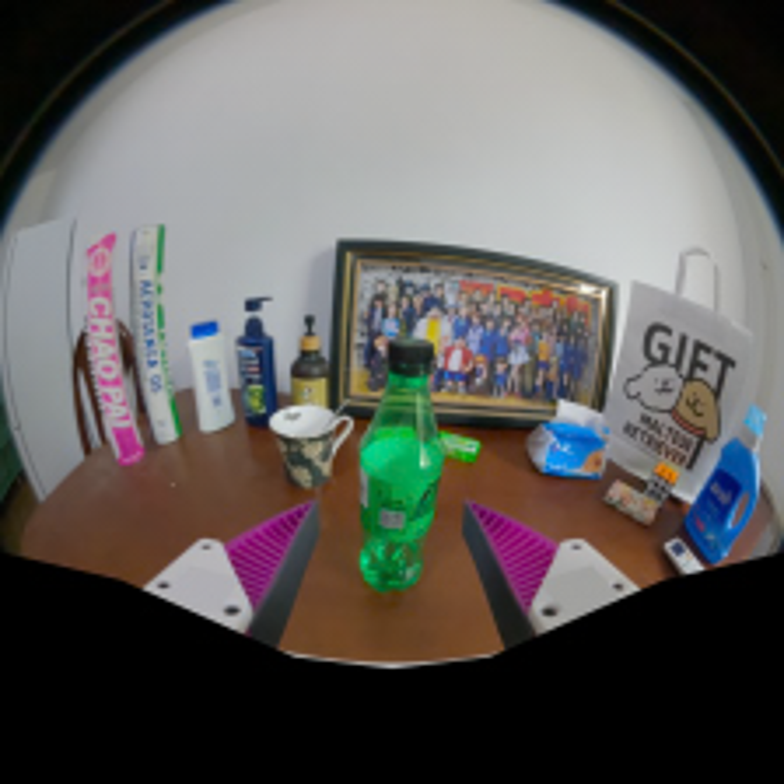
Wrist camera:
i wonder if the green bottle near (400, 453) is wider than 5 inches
no

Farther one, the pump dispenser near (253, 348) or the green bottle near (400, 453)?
the pump dispenser

